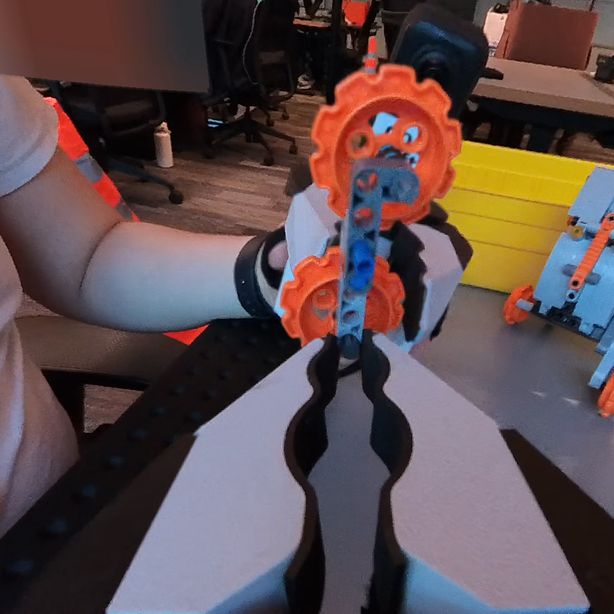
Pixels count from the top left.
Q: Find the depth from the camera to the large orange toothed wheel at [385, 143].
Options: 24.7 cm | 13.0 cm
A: 13.0 cm
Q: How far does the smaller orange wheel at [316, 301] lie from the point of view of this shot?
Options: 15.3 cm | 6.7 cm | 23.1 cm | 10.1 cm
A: 15.3 cm
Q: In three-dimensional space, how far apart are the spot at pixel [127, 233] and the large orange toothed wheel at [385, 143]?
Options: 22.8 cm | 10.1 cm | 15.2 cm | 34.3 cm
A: 34.3 cm
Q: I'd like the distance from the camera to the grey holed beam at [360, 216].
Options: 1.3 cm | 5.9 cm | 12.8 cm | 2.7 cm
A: 12.8 cm
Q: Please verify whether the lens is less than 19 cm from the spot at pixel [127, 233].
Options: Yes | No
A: No
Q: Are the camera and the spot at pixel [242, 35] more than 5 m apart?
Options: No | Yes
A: No
